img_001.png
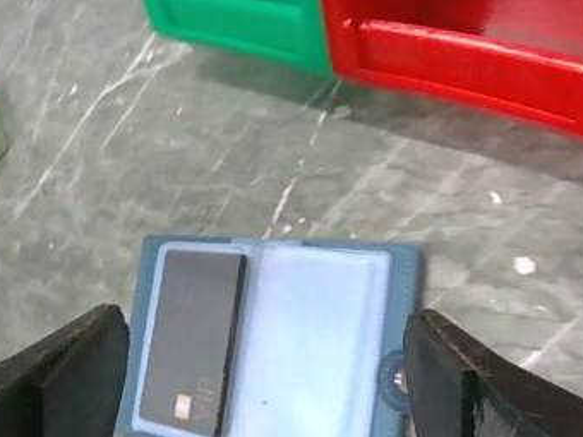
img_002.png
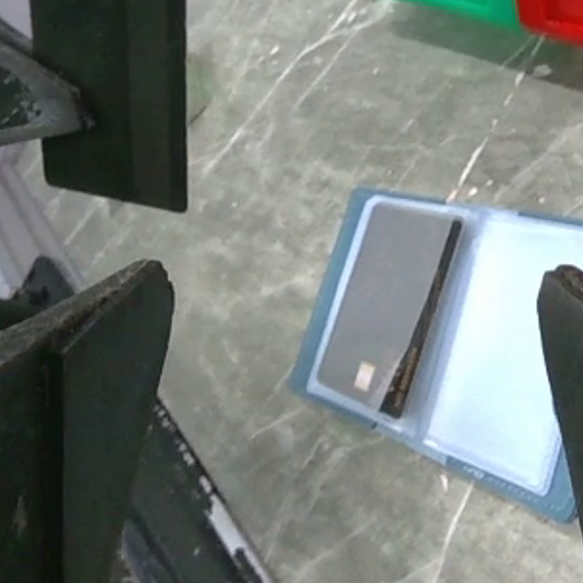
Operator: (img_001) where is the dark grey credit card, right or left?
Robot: left
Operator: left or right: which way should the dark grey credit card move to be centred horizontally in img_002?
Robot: left
